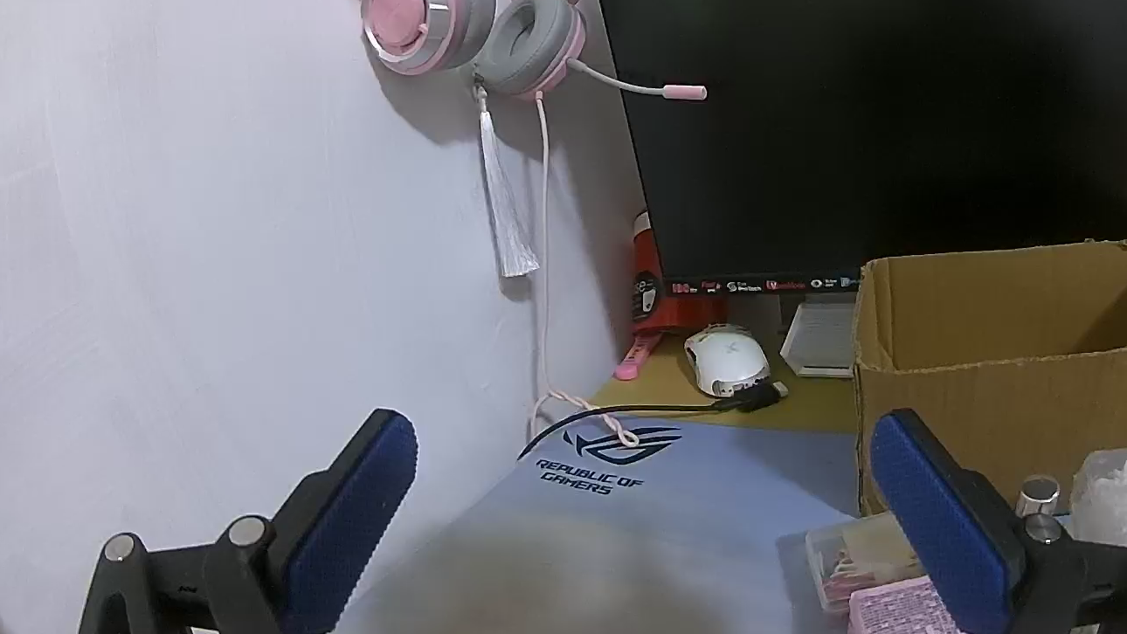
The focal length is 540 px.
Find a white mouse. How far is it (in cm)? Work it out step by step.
Position in the image: (727, 361)
Endpoints: (694, 371), (758, 344)
Apparent size = √((758 − 694)² + (371 − 344)²) = 69 px
True size ≈ 6.0 cm
Depth = focal length × true size / apparent size = 540 × 6.0 / 69 = 47.0 cm
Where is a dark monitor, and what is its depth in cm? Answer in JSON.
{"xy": [959, 10], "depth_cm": 27.5}
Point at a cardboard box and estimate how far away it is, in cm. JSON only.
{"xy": [1003, 380], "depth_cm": 19.9}
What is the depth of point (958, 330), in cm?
34.5
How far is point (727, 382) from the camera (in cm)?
43.8
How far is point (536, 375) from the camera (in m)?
0.47
